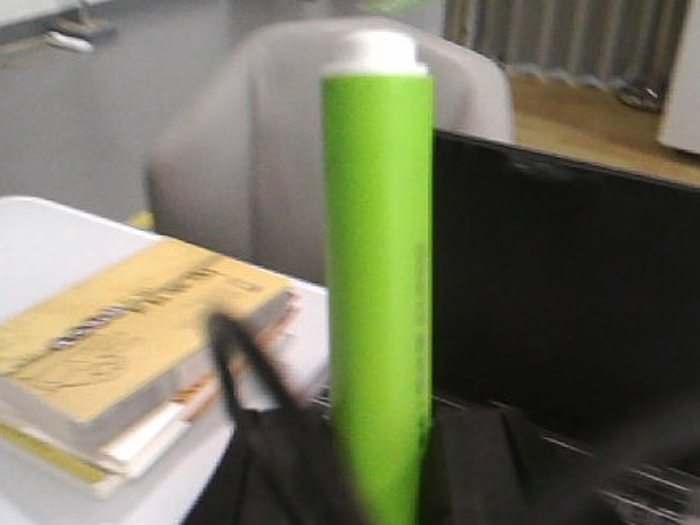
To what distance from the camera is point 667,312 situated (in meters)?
0.524

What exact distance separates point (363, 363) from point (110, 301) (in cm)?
54.9

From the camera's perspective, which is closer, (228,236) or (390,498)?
(390,498)

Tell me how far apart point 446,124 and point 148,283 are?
17.38 inches

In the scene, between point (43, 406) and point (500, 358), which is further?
point (500, 358)

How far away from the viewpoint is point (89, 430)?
50.2cm

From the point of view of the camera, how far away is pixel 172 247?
694 millimetres

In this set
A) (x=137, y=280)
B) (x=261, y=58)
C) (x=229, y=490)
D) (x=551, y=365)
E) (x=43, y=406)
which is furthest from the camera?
(x=261, y=58)

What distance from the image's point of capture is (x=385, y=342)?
102 millimetres

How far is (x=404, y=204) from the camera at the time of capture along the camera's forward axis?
99 mm

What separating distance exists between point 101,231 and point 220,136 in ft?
0.763

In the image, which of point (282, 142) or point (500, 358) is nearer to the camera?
point (500, 358)

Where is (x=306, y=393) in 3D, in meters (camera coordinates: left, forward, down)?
(0.034, 0.610, 0.102)

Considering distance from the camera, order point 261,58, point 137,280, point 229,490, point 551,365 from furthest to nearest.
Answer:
1. point 261,58
2. point 137,280
3. point 551,365
4. point 229,490

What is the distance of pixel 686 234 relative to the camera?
1.647ft

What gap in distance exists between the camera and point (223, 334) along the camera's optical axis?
123 millimetres

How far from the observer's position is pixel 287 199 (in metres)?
1.044

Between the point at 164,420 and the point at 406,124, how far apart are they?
0.486 metres

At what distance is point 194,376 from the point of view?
57.2cm

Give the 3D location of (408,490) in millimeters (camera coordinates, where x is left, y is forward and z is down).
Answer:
(-8, 106, 31)

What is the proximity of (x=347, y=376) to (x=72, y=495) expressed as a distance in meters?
0.489

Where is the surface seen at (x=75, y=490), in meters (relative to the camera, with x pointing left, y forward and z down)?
(0.185, 0.538, 0.154)

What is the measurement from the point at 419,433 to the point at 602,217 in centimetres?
44.9
